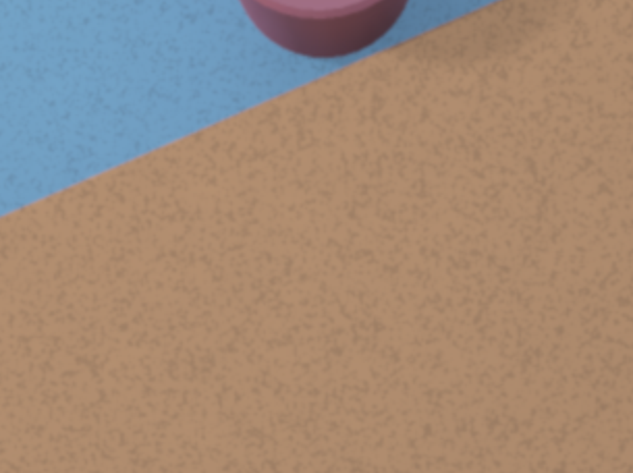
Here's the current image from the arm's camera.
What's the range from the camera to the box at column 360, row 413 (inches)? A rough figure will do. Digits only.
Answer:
7
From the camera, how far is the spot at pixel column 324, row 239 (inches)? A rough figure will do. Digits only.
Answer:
7
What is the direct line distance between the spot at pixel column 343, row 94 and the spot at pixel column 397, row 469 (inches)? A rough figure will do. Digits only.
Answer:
3
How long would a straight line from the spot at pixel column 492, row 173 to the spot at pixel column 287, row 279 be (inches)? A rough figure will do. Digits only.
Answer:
2
